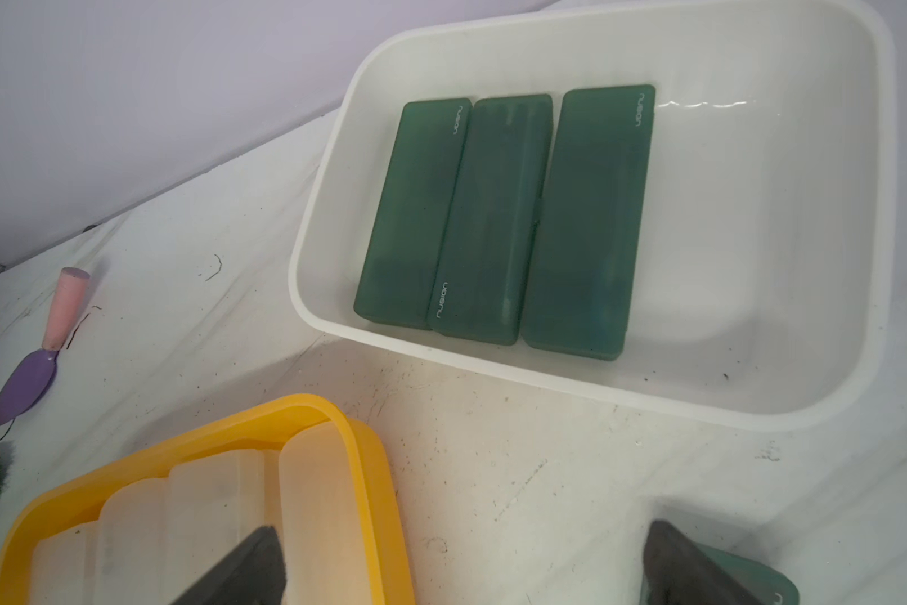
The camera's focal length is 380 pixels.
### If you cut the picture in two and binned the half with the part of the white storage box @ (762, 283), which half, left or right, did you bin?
right

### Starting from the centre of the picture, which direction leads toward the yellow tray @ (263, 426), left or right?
left

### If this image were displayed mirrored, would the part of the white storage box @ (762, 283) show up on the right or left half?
left

